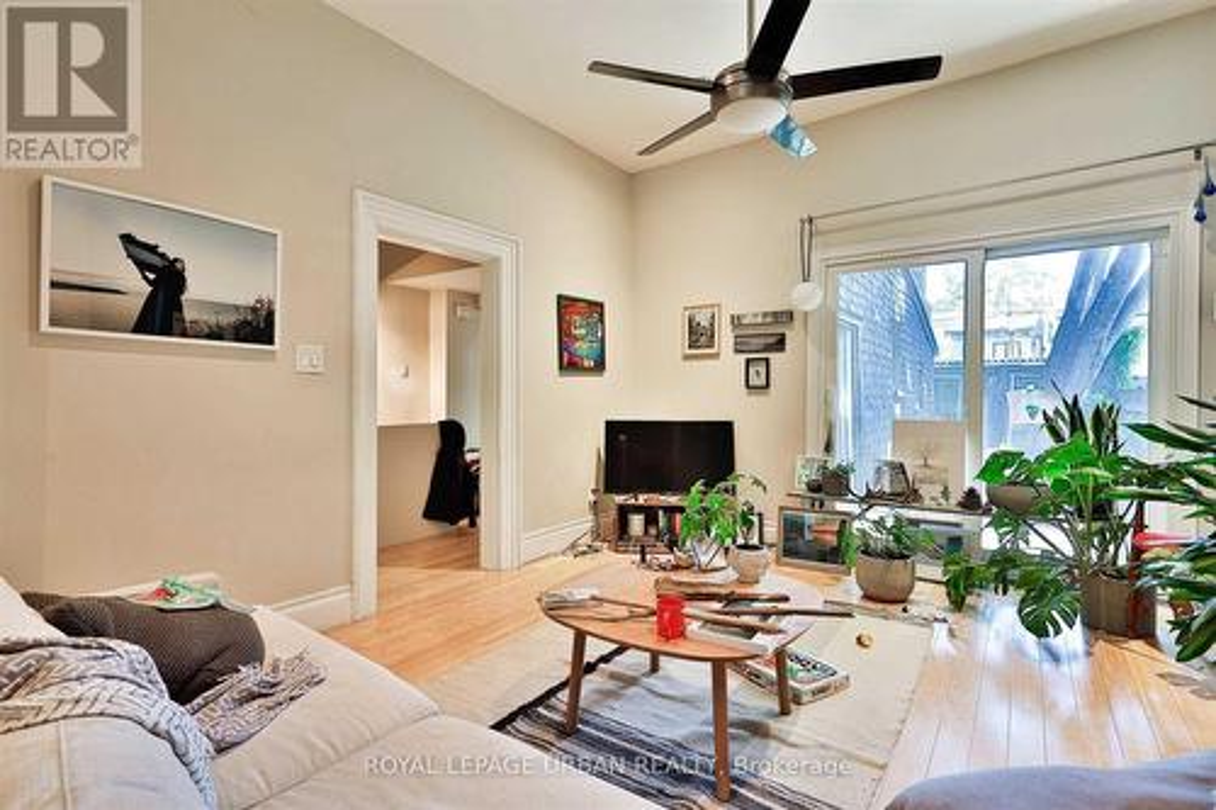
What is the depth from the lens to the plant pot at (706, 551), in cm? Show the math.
Edges: (687, 548), (725, 548)
True size parallel to the image plane ≈ 14.6 cm
Size in pixels = 725 - 687 = 38 px
Focal length ≈ 590 px
Distance = focal length · true size / size in pixels = 590 · 14.6 / 38 = 226.7 cm
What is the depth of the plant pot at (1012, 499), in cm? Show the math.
Edges: (986, 491), (1038, 498)
True size parallel to the image plane ≈ 26.7 cm
Size in pixels = √((1038 - 986)² + (498 - 491)²) = 52 px
Distance = focal length · true size / size in pixels = 590 · 26.7 / 52 = 302.9 cm
